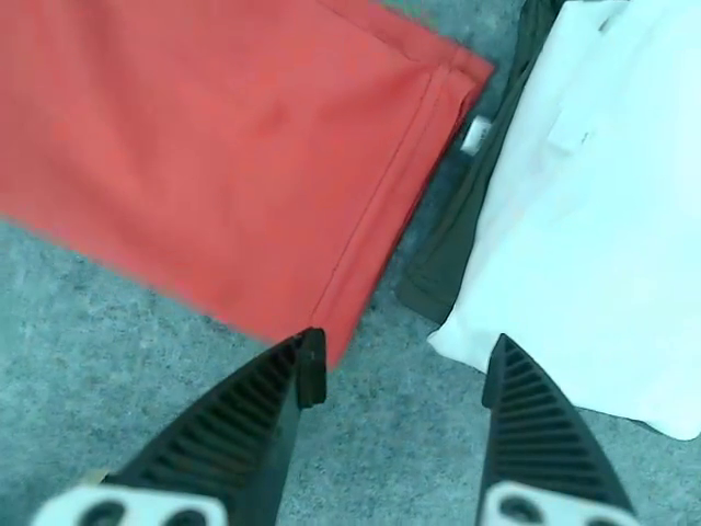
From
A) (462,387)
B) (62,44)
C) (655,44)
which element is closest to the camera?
(655,44)

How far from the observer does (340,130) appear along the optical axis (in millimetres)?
215

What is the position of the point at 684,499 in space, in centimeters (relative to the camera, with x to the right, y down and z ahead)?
(17.6, 12.8, 26.7)

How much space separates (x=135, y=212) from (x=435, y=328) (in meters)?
0.14

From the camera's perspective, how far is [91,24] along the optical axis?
0.20 meters

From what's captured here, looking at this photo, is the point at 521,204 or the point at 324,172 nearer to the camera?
the point at 521,204

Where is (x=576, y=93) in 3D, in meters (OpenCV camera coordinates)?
(0.077, -0.060, 0.177)

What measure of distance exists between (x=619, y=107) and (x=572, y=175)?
28mm

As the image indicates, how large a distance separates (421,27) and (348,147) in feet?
0.19

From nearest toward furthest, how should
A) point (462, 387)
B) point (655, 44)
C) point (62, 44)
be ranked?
point (655, 44) → point (62, 44) → point (462, 387)

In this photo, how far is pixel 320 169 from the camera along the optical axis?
0.22 m

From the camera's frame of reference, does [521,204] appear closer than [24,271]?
Yes

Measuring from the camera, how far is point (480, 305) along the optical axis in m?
0.19

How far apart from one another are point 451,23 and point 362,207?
8.7 centimetres

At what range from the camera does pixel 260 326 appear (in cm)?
22.8

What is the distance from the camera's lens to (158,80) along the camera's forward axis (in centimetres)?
20.4

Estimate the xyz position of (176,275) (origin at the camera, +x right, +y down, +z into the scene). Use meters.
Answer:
(-0.081, 0.005, 0.220)

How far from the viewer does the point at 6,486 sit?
231 millimetres

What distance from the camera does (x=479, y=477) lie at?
0.25 metres

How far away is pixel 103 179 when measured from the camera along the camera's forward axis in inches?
8.22

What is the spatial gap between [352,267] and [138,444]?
13.1 cm

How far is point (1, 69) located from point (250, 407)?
0.19 metres
